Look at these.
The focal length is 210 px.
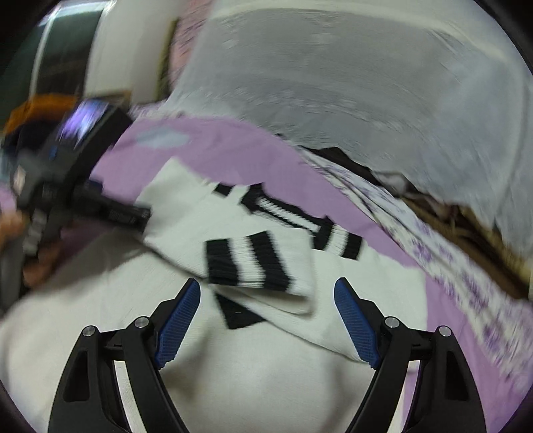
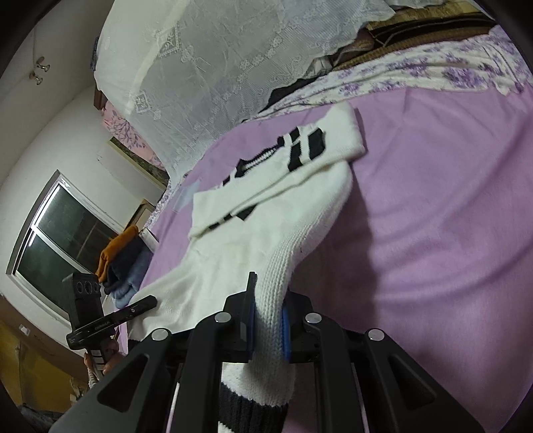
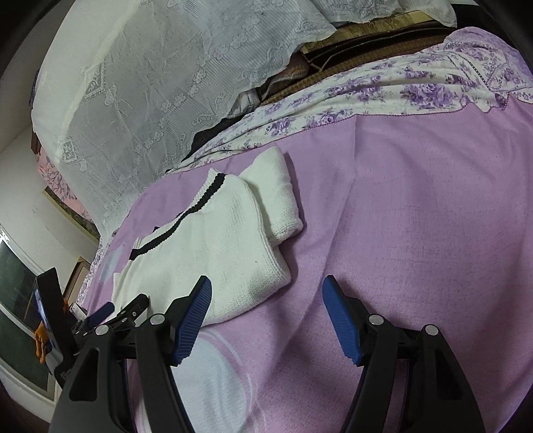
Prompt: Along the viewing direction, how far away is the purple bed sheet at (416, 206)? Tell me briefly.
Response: It's 11.4 cm away.

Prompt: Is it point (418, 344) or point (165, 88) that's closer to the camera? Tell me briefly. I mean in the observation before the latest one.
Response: Point (418, 344), by the look of it.

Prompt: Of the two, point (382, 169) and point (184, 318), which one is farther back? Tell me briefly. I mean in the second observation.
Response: I'd go with point (184, 318).

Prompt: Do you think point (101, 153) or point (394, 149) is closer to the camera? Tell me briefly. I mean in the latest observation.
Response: Point (394, 149).

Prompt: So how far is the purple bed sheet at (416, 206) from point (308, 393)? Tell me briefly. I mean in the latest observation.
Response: They're about 13.4 cm apart.

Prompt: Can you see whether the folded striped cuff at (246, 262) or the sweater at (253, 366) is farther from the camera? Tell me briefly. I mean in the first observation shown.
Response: The more distant is the folded striped cuff.

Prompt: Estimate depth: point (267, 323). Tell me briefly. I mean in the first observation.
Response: The depth is 15.1 cm.

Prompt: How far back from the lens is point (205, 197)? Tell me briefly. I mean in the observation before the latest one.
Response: The camera is 48.0 cm from point (205, 197).

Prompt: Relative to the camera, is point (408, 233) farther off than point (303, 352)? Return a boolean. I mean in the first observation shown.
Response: true

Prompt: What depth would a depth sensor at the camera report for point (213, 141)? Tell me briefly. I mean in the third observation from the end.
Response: Depth: 48.4 cm.

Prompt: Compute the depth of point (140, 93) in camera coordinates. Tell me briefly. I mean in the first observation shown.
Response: Roughly 116.9 cm from the viewpoint.

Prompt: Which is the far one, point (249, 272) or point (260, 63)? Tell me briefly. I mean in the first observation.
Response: The more distant is point (260, 63).

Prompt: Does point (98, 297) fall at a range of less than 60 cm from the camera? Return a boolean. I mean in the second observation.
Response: true

